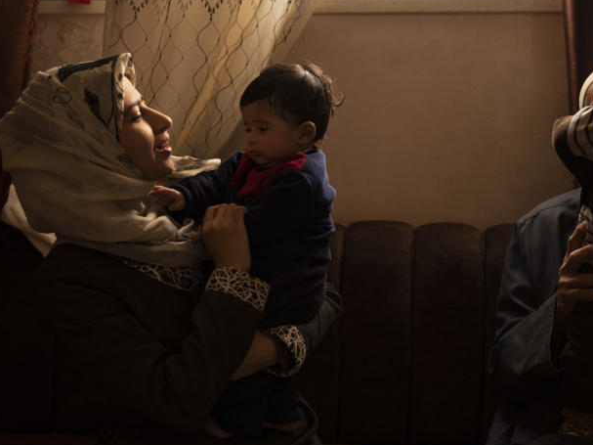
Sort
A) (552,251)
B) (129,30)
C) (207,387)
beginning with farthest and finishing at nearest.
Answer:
(129,30) → (552,251) → (207,387)

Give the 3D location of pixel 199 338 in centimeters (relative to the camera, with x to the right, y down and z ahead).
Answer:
(-16, 20, 131)

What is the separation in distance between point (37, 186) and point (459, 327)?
1.04 meters

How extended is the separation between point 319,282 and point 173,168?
0.35 metres

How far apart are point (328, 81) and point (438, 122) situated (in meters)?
0.74

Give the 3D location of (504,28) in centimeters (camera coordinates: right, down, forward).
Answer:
(59, -54, 214)

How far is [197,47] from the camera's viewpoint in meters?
2.03

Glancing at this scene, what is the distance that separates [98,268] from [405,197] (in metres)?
1.10

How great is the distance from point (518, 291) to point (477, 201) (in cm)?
57

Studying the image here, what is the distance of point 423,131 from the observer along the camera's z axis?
86.6 inches

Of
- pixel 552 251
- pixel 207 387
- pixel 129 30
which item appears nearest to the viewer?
pixel 207 387

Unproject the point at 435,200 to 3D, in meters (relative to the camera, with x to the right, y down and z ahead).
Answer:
(0.40, -0.07, 2.21)

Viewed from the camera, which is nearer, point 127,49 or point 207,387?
point 207,387

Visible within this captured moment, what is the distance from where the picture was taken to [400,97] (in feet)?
7.24

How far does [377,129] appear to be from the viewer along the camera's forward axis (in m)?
2.22

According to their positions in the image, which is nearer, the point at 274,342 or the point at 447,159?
the point at 274,342

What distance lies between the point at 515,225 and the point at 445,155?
1.55 feet

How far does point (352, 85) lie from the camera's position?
223cm

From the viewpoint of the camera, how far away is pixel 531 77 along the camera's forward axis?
2.13 metres

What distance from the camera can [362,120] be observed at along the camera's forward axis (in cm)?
223

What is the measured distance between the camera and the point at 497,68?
2147 mm

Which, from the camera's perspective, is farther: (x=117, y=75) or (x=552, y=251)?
(x=552, y=251)

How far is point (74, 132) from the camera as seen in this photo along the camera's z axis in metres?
1.35
